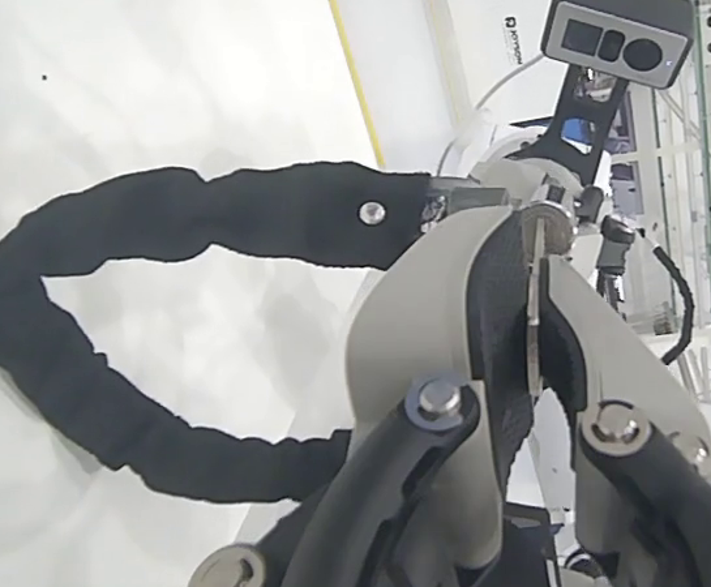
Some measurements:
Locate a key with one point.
column 532, row 325
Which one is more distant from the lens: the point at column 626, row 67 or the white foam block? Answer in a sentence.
This photo doesn't show any white foam block.
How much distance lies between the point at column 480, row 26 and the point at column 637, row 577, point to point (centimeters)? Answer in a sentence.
I get 464.9 centimeters.
